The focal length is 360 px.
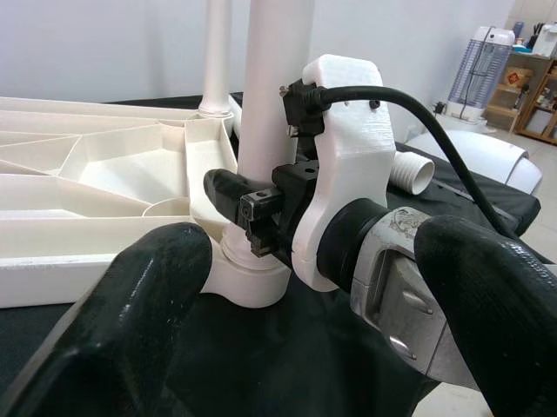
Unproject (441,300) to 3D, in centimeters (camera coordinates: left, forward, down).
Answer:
(-4.0, 8.8, 2.3)

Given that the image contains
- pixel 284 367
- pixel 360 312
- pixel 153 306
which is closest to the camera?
pixel 153 306

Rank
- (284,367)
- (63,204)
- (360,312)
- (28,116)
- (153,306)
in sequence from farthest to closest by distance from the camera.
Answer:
(28,116) → (63,204) → (284,367) → (360,312) → (153,306)

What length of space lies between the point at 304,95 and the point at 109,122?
33.6cm

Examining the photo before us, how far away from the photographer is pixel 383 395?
0.676ft

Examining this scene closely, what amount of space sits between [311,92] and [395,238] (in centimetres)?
6.9

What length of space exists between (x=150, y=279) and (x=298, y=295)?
8.15 inches

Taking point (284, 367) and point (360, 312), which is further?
point (284, 367)

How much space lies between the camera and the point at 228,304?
0.809 feet

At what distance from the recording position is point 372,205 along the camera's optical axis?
16.3 cm

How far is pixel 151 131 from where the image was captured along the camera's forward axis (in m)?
0.410

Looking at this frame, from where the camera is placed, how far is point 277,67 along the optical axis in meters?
0.178

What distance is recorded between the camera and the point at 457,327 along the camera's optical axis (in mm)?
81

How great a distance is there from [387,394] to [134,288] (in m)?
0.194

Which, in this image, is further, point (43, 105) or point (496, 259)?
point (43, 105)

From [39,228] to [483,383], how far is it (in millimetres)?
274

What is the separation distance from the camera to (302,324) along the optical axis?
242 millimetres

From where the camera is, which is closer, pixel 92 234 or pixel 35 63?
pixel 92 234

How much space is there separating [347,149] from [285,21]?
72mm

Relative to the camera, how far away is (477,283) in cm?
7.3

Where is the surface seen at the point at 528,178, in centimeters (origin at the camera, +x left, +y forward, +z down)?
(-64.7, 92.8, -7.5)

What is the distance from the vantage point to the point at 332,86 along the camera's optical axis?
15.1cm

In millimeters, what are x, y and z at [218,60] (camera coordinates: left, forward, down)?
(70, 378, -158)
